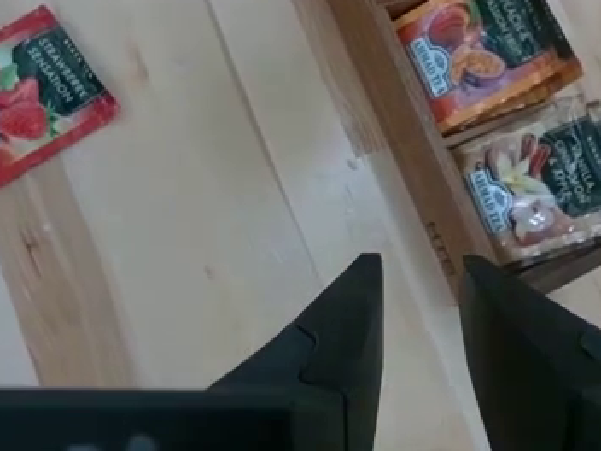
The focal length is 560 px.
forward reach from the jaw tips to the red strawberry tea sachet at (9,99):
6.3 in
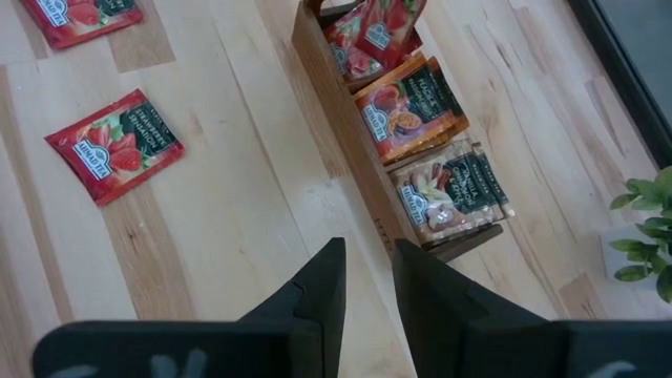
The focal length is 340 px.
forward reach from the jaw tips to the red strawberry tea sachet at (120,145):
6.4 in
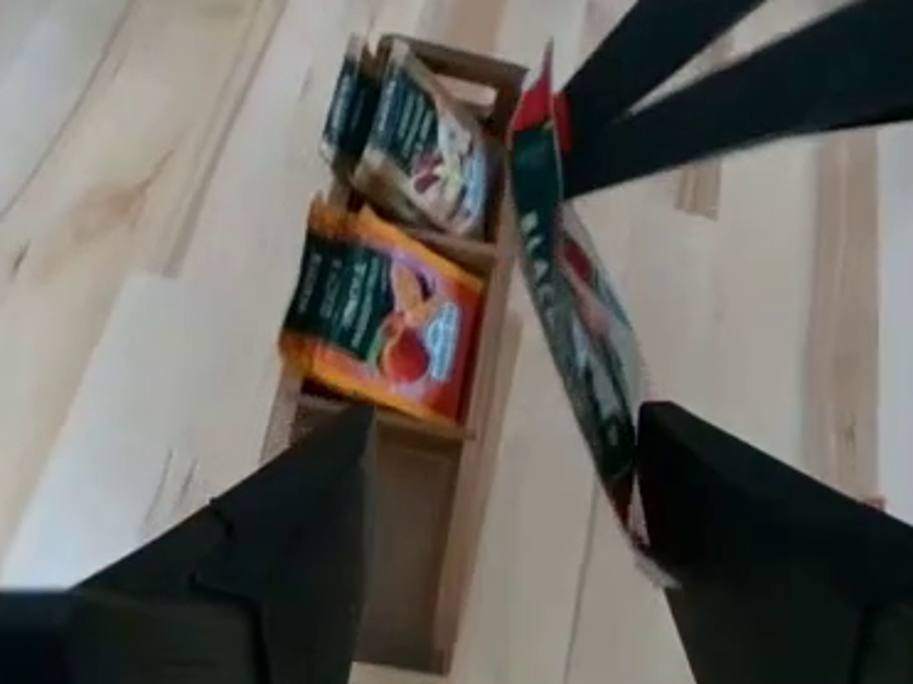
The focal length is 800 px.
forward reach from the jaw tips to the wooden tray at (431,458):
7.4 in
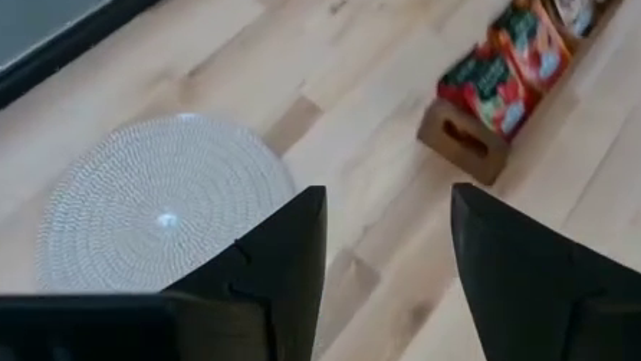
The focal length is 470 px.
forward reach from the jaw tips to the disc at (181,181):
9.8 in
